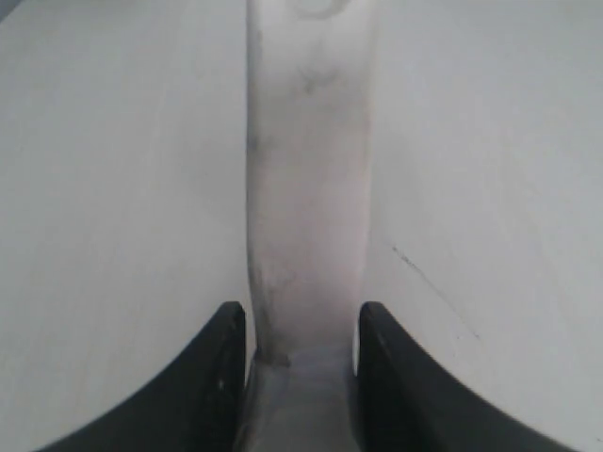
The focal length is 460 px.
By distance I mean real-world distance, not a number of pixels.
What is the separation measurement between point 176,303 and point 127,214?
0.073 m

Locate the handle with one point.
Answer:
(307, 178)

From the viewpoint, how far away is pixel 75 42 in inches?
16.69

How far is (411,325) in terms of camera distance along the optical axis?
0.220 metres

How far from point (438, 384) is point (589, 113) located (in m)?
0.339

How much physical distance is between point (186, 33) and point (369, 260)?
0.998ft

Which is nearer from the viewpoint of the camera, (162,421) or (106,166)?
(162,421)

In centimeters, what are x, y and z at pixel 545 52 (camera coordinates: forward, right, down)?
(40.4, 21.2, -13.5)

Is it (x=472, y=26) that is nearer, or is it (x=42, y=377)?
(x=42, y=377)

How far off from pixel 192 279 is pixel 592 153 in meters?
0.266

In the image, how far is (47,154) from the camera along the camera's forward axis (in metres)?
0.311

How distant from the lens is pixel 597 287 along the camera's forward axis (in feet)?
0.769

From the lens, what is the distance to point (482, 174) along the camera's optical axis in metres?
0.294

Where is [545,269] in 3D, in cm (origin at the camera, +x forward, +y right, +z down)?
(24.2, 12.7, 3.2)

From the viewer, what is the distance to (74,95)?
1.188 ft

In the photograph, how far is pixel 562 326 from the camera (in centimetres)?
21.9

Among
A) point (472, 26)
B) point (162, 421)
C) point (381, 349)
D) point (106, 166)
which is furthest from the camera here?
point (472, 26)

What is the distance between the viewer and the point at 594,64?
0.389 meters
